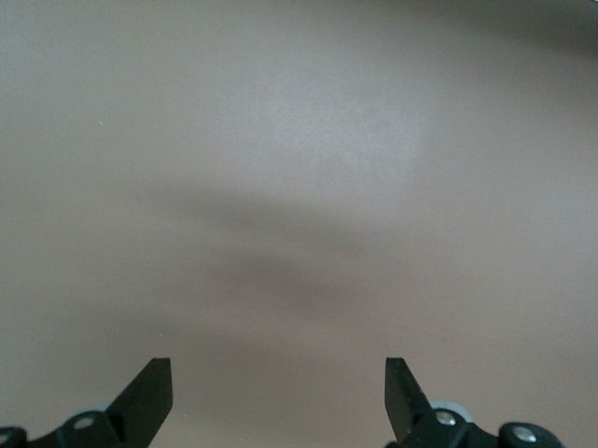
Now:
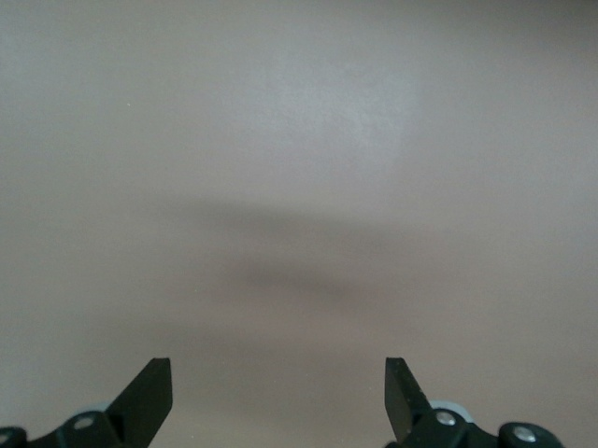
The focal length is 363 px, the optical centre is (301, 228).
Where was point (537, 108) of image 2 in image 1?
[548, 172]
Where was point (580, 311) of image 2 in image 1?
[574, 387]
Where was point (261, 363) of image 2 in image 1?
[226, 419]
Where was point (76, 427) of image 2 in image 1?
on the gripper
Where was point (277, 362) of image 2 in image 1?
[244, 419]
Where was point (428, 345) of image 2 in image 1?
hidden
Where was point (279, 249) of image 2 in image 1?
[257, 298]
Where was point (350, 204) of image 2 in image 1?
[340, 256]
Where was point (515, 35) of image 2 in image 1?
[532, 91]
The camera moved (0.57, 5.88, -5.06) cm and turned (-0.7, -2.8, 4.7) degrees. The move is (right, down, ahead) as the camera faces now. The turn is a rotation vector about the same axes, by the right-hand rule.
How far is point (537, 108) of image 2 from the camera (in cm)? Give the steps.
Same point in image 1: (548, 172)
Lens distortion: small
Without the rotation = (548, 172) rotated by (0.7, 2.8, -4.7) degrees = (570, 144)
Shift in y = 144 − 108 = 36 px
Pixels from centre = 144 − 228 = -84 px
Depth = (focal length × move down − pixels from centre × move ahead) ÷ shift = (363 × 5.88 − (-84) × (-5.06)) ÷ 36 = (2134.44 − 425.04) ÷ 36 = 1709.4 ÷ 36 = 47.5 cm
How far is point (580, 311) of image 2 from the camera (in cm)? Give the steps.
Same point in image 1: (574, 387)
Lens distortion: small
Without the rotation = (574, 387) rotated by (0.7, 2.8, -4.7) degrees = (614, 364)
Shift in y = 364 − 311 = 53 px
Pixels from centre = 364 − 228 = 136 px
Depth = (focal length × move down − pixels from centre × move ahead) ÷ shift = (363 × 5.88 − 136 × (-5.06)) ÷ 53 = (2134.44 − (-688.16)) ÷ 53 = 2822.6 ÷ 53 = 53.3 cm
